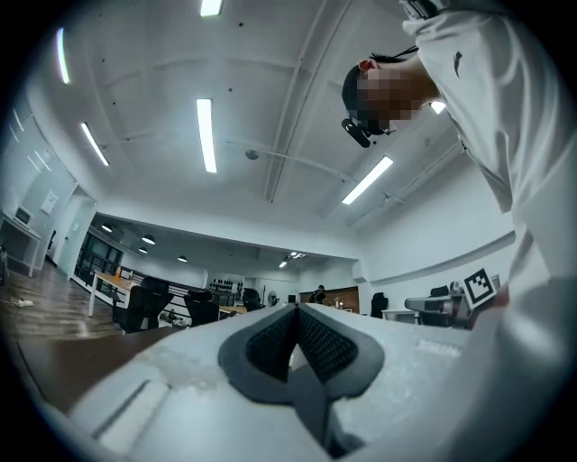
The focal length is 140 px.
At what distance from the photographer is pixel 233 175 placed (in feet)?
9.387

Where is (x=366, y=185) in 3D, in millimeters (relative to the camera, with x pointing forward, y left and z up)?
(2045, -1270, 819)

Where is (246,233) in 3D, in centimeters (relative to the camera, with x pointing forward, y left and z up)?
(290.5, 98.4, 1.3)

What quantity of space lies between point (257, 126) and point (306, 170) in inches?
48.32

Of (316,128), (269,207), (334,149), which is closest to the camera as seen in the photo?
(316,128)

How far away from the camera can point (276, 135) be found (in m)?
1.952

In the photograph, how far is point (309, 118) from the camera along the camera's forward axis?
5.398 feet

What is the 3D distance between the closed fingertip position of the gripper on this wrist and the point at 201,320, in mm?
1927

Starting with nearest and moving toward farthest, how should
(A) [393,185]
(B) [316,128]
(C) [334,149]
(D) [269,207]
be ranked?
1. (B) [316,128]
2. (C) [334,149]
3. (A) [393,185]
4. (D) [269,207]

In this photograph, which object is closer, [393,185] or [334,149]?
[334,149]

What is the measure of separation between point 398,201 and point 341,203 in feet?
4.600

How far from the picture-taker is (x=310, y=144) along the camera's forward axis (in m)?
2.130

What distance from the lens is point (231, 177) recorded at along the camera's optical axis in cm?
291.9

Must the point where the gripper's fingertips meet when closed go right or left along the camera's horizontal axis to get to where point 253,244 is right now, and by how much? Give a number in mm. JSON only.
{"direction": "left", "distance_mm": 831}

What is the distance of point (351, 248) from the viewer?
3.553 metres

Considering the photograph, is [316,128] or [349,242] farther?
[349,242]

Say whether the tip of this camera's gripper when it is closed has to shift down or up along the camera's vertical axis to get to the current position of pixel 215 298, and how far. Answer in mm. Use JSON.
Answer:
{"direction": "down", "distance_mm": 1227}

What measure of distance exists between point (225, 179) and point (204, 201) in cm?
75.0

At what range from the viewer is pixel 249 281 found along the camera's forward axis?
447.4 centimetres

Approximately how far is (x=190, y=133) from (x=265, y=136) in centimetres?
151.2

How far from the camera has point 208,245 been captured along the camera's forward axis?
4421 mm

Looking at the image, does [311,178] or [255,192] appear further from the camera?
[255,192]

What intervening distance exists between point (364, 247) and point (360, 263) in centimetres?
46.7

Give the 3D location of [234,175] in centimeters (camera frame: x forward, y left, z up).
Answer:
(285.9, 130.1, 135.1)

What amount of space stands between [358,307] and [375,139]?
4.138 metres

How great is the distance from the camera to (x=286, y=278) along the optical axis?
4851mm

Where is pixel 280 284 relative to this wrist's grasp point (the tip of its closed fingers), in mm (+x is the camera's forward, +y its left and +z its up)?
(4625, 382, -1796)
